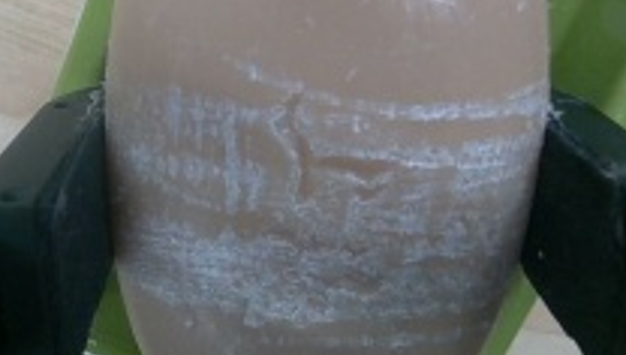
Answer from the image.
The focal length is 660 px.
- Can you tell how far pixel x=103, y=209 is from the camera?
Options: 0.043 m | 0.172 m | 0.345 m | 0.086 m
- 0.086 m
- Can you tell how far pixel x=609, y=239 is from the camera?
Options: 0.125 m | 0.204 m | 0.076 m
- 0.076 m
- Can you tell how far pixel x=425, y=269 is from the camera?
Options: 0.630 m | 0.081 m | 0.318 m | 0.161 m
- 0.081 m
